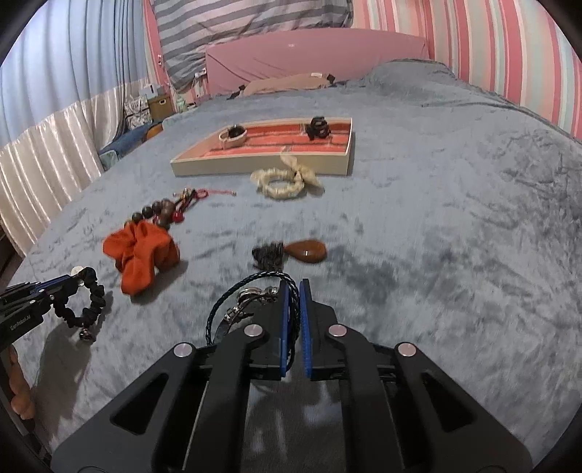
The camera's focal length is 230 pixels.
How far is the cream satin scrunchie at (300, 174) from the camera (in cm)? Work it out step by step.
Real size ≈ 6.5 cm
Edges: (264, 194), (308, 167)
Apparent size = √((308 - 264)² + (194 - 167)²) = 52 px
Distance from the camera = focal length × real size / apparent size = 230 × 6.5 / 52 = 28.8 cm
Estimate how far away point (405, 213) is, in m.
0.235
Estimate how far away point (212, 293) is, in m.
0.181
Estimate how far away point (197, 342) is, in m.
0.146
